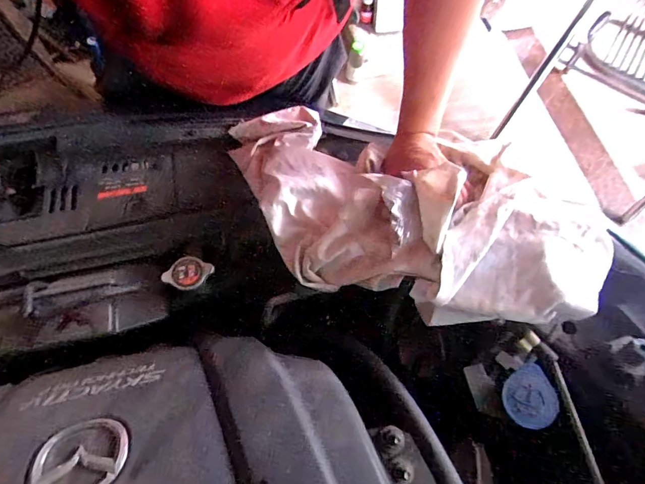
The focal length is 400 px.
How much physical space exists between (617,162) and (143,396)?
164.7 centimetres

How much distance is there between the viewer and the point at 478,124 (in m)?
1.698

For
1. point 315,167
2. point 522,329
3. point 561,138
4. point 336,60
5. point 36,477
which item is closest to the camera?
point 36,477

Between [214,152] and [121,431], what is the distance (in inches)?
14.86

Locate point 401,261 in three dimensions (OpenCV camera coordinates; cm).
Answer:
(8.9, 2.2, 45.0)

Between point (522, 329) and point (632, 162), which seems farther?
point (632, 162)

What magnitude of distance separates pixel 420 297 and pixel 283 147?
0.271 m

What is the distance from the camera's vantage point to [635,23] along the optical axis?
4.014ft

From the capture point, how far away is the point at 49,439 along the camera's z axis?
373mm

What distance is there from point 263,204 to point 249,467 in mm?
284

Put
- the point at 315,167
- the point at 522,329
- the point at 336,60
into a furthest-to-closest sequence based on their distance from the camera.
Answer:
the point at 336,60
the point at 315,167
the point at 522,329

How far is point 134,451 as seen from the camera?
1.194 ft

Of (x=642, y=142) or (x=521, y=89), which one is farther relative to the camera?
(x=521, y=89)

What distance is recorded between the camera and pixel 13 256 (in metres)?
0.519

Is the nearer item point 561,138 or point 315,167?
point 315,167

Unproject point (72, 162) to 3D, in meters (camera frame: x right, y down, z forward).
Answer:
(-0.361, -0.116, 0.576)

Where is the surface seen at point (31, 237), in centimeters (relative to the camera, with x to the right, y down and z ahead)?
(-39.2, -0.6, 53.6)

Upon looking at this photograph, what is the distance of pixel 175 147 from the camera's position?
59.2 centimetres

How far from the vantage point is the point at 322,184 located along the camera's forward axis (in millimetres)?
503

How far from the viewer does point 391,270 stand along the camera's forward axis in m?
0.455

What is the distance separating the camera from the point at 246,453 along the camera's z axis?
36.3 centimetres

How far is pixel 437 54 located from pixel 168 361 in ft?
1.527

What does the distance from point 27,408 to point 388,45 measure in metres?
1.627
